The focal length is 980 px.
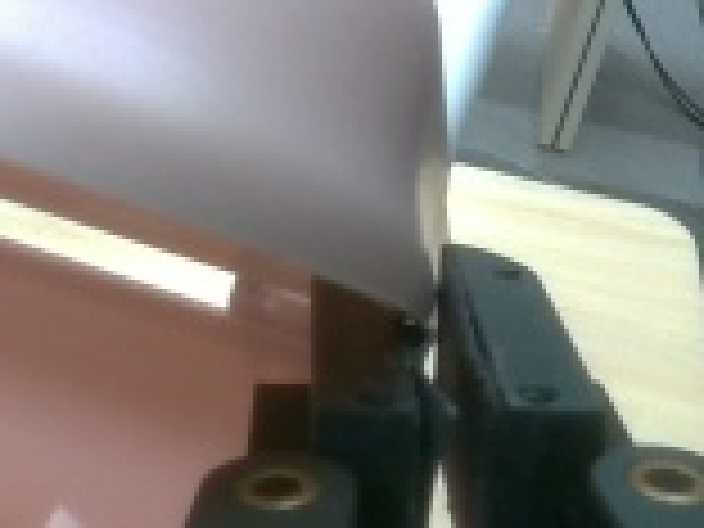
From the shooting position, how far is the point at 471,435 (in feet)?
0.270

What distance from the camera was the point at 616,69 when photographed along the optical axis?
6.478 ft

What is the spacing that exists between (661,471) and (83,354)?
0.176m

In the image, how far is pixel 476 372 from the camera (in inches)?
3.27

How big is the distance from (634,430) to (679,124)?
158.0cm

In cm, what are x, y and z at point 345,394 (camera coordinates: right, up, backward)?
(-0.1, -1.1, -8.1)

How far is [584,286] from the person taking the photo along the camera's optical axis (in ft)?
1.432

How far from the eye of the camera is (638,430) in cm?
37.4

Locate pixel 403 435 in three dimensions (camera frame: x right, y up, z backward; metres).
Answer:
(0.004, -0.014, -0.078)

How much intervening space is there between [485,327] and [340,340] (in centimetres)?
1.3

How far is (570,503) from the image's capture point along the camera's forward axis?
0.073 meters

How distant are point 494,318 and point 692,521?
32 mm

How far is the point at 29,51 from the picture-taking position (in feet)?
0.209

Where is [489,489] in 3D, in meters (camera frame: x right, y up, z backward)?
(0.011, -0.018, -0.076)

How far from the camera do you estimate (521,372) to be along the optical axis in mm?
80

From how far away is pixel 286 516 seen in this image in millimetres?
66

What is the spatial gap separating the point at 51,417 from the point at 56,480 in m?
0.024
